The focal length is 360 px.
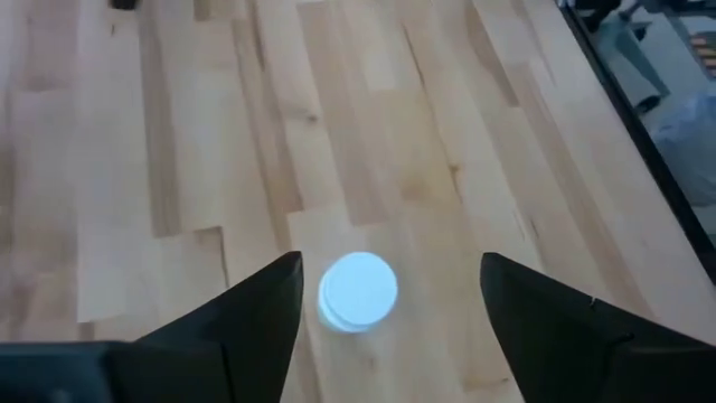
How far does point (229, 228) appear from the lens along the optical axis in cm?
24.7

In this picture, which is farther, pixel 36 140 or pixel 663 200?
pixel 663 200

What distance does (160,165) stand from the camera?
0.837 feet

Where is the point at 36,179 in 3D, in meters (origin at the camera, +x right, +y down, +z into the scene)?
(-0.217, -0.017, 0.239)

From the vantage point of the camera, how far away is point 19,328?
208mm

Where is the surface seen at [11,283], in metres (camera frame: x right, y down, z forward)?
(-0.210, 0.047, 0.215)

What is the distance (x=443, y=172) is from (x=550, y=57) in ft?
0.593

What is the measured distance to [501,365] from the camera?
9.49 inches

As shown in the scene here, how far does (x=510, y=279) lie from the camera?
8.8cm

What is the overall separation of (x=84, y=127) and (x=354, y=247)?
211mm

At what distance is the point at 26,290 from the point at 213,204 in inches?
4.60

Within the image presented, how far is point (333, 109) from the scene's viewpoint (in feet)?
0.963

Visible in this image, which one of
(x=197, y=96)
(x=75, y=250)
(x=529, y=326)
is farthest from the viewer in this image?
(x=197, y=96)

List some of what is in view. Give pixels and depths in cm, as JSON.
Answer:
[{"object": "lone white pill bottle", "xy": [358, 292], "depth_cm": 17.6}]

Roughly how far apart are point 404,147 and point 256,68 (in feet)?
0.450

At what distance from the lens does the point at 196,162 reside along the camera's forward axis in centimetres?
26.0

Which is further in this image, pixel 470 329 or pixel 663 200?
pixel 663 200

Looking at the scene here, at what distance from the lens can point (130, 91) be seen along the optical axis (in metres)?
0.272
